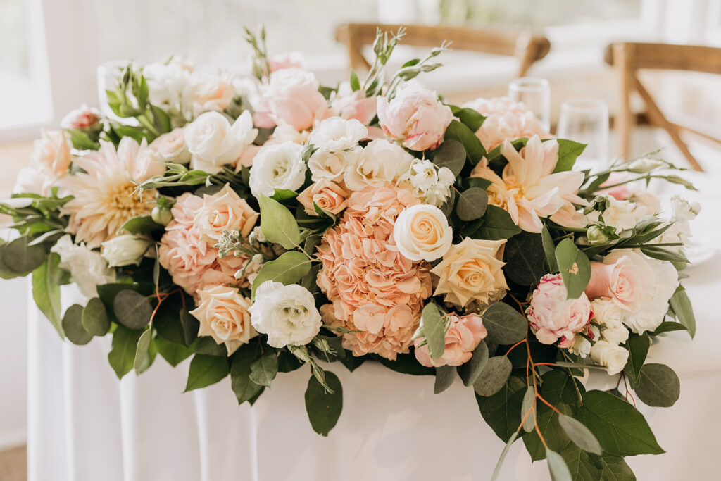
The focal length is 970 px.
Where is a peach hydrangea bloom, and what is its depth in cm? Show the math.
Location: (372, 275)
Edge pixels: (366, 187), (378, 353)
Size in pixels = √((378 − 366)² + (353 − 187)²) = 166 px
Real size ≈ 16.0 cm
Distance = focal length × real size ÷ size in pixels = 970 × 16.0 ÷ 166 = 93.5 cm
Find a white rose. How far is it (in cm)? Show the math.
Location: (284, 313)
Edge pixels: (255, 294), (316, 334)
Size in pixels = √((316 − 255)² + (334 − 294)²) = 73 px
Real size ≈ 6.8 cm
Distance = focal length × real size ÷ size in pixels = 970 × 6.8 ÷ 73 = 90.4 cm
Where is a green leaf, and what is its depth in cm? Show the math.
Location: (48, 291)
Edge pixels: (48, 257), (60, 336)
Size in pixels = √((60 − 48)² + (336 − 257)²) = 80 px
Real size ≈ 9.4 cm
Distance = focal length × real size ÷ size in pixels = 970 × 9.4 ÷ 80 = 114.0 cm
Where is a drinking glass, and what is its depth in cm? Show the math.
Location: (586, 129)
Edge pixels: (576, 98), (599, 169)
Size in pixels = √((599 − 576)² + (169 − 98)²) = 75 px
Real size ≈ 10.4 cm
Distance = focal length × real size ÷ size in pixels = 970 × 10.4 ÷ 75 = 134.5 cm
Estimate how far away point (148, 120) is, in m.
1.165
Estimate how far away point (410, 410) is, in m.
1.009
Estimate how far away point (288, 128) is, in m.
1.056
